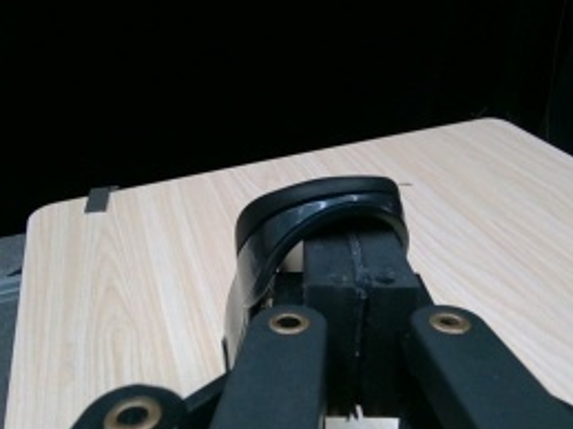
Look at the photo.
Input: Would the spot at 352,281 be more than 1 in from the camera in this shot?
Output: Yep
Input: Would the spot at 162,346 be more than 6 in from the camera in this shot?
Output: Yep
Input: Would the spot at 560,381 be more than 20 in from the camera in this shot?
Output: Nope
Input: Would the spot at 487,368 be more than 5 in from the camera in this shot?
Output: Nope
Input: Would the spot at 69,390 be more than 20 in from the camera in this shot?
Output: Nope
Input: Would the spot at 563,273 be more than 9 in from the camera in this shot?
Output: Yep
